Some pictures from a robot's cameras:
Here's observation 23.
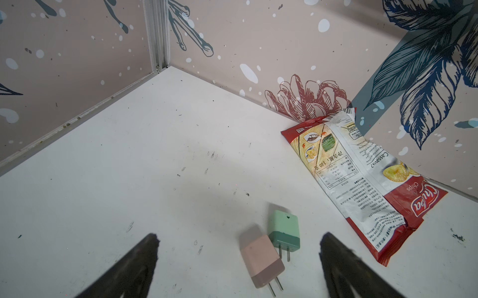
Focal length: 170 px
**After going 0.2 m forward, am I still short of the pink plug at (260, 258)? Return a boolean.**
false

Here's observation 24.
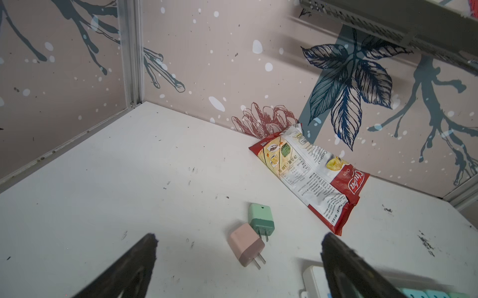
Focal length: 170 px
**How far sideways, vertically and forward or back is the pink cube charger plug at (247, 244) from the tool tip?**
The pink cube charger plug at (247, 244) is 0.016 m to the right, 0.156 m down and 0.105 m forward.

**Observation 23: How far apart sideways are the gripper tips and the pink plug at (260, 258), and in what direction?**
My estimate is 0.032 m to the right.

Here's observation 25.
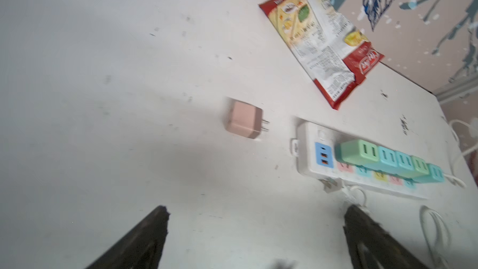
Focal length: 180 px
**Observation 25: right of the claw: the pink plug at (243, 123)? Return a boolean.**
false

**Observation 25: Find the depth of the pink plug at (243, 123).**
The camera is 0.250 m from the pink plug at (243, 123).

